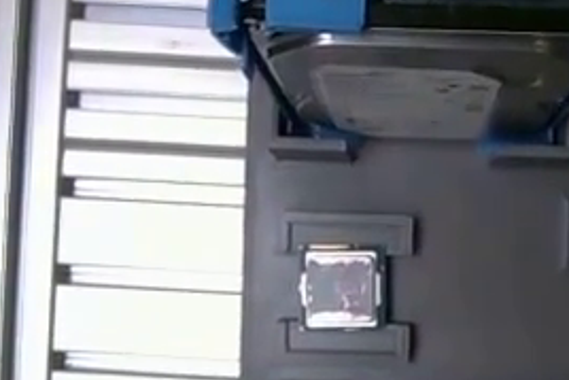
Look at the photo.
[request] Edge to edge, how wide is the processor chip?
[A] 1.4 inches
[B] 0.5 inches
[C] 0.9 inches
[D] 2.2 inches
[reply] [A]
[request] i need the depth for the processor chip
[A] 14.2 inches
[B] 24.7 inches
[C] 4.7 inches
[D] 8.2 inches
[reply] [A]
